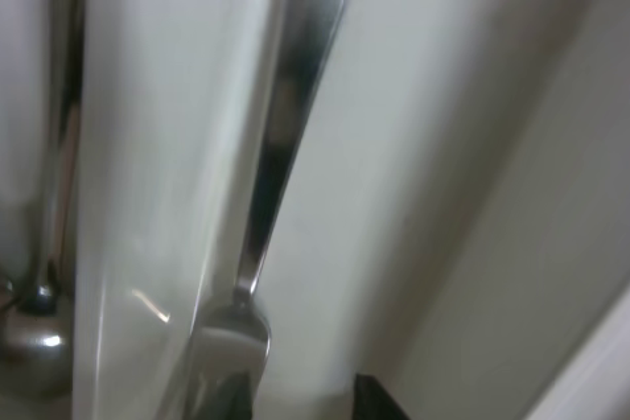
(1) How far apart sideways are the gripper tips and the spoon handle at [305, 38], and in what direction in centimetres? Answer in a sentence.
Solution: The horizontal offset in the image from the tool tip to the spoon handle at [305, 38] is 0.2cm right.
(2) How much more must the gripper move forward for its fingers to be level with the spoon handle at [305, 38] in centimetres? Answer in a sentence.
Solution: Along the tool axis, the spoon handle at [305, 38] sits beyond the tool tip by 4.2cm.
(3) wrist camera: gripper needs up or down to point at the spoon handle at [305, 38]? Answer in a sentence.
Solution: As shown by the wrist cam, the gripper reaches the spoon handle at [305, 38] in aim by moving up.
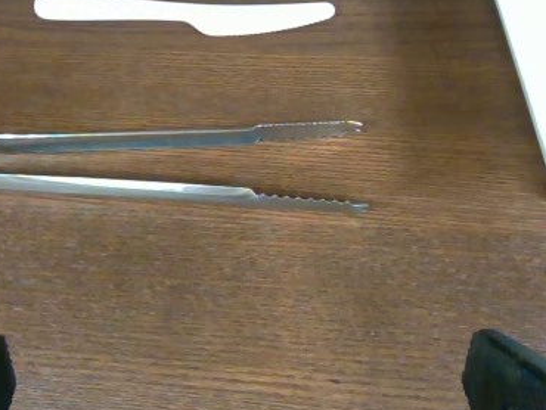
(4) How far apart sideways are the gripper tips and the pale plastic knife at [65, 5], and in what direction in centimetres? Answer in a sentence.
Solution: The horizontal offset in the image from the tool tip to the pale plastic knife at [65, 5] is 10.6cm left.
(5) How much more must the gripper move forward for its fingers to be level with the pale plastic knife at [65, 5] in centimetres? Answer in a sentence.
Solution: Along the tool axis, the pale plastic knife at [65, 5] sits beyond the tool tip by 23.4cm.
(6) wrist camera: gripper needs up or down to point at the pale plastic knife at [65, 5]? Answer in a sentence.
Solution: As shown by the wrist cam, the gripper reaches the pale plastic knife at [65, 5] in aim by moving up.
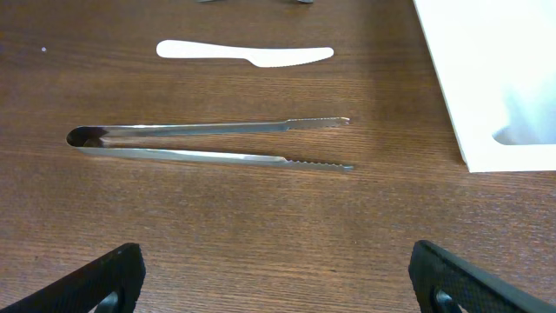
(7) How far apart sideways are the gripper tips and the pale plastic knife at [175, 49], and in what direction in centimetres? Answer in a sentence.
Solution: The horizontal offset in the image from the tool tip to the pale plastic knife at [175, 49] is 10.6cm left.
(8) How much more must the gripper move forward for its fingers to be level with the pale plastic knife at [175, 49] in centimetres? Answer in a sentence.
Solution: Along the tool axis, the pale plastic knife at [175, 49] sits beyond the tool tip by 23.4cm.
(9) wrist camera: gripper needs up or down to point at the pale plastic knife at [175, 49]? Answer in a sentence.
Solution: As shown by the wrist cam, the gripper reaches the pale plastic knife at [175, 49] in aim by moving up.
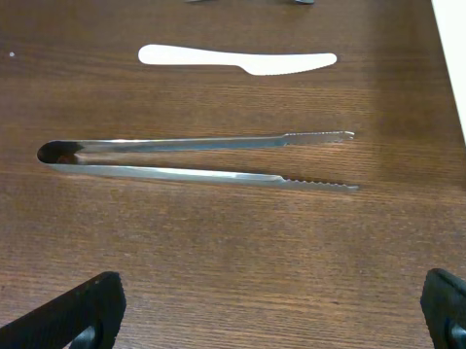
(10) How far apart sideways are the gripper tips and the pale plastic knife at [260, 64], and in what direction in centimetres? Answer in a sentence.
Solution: The horizontal offset in the image from the tool tip to the pale plastic knife at [260, 64] is 1.3cm left.
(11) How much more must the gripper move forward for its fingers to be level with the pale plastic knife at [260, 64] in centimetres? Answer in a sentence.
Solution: Along the tool axis, the pale plastic knife at [260, 64] sits beyond the tool tip by 21.1cm.
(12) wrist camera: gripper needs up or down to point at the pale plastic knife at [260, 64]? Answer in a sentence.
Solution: As shown by the wrist cam, the gripper reaches the pale plastic knife at [260, 64] in aim by moving up.
